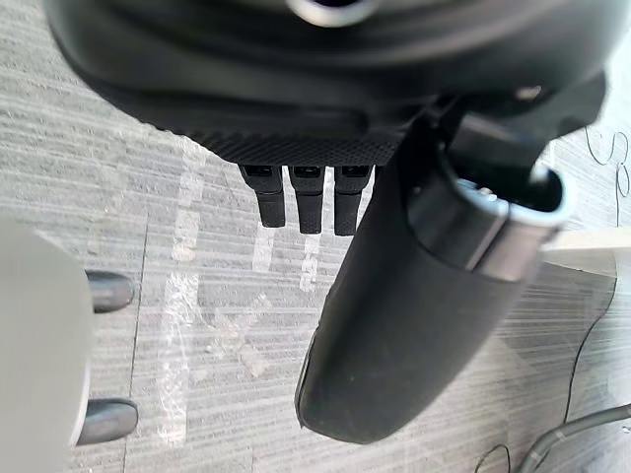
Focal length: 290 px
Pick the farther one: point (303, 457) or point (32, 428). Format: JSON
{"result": "point (303, 457)"}
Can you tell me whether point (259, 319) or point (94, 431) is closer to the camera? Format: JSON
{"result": "point (94, 431)"}
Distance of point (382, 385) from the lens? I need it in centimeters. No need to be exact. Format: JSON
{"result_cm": 6}
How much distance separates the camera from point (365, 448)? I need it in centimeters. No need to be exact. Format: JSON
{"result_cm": 77}
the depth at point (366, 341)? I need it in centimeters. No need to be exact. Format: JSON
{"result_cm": 6}
